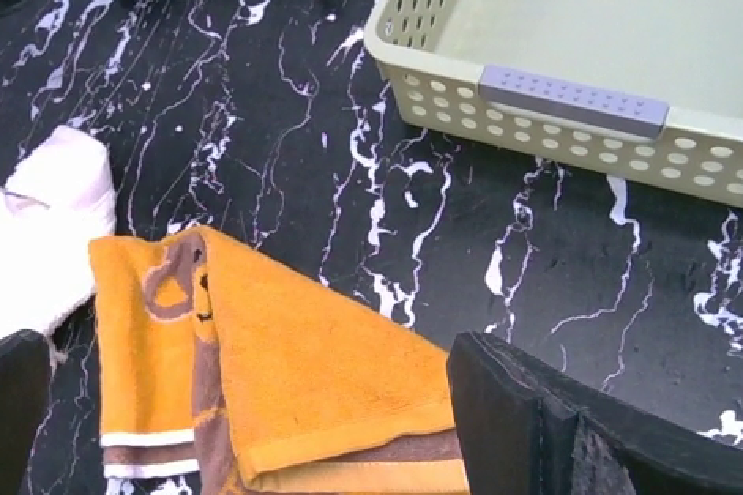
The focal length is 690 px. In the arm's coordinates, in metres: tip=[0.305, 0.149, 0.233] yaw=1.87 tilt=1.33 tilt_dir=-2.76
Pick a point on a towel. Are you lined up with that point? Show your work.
Towel: at (276, 391)
Going straight down, the gripper lands at: (390, 470)
Gap right in the picture ≈ -0.049 m
Gap up in the picture ≈ 0.037 m
Picture right, in the arm's axes = (cos(yaw), sin(yaw)) = (cos(1.87), sin(1.87)) = (-0.295, 0.956)
Picture up, in the arm's axes = (-sin(yaw), cos(yaw)) = (-0.956, -0.295)
Move = gap right · picture right + gap up · picture up = -0.049 · (-0.295, 0.956) + 0.037 · (-0.956, -0.295) = (-0.021, -0.058) m
New position = tip + move = (0.305, 0.149) + (-0.021, -0.058) = (0.284, 0.091) m
Length of the move = √((-0.021)² + (-0.058)²) = 0.062 m
Lined up (within 0.02 m)? 0.062 ≥ 0.02, so no
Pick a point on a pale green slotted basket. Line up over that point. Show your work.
Pale green slotted basket: at (630, 26)
Going straight down, the gripper lands at: (390, 470)
Gap right in the picture ≈ 0.156 m
Gap up in the picture ≈ 0.239 m
Picture right, in the arm's axes = (cos(yaw), sin(yaw)) = (cos(1.87), sin(1.87)) = (-0.295, 0.956)
Picture up, in the arm's axes = (-sin(yaw), cos(yaw)) = (-0.956, -0.295)
Move = gap right · picture right + gap up · picture up = 0.156 · (-0.295, 0.956) + 0.239 · (-0.956, -0.295) = (-0.275, 0.079) m
New position = tip + move = (0.305, 0.149) + (-0.275, 0.079) = (0.030, 0.228) m
Length of the move = √((-0.275)² + 0.079²) = 0.286 m
Already lined up (within 0.02 m)? 0.286 ≥ 0.02, so no
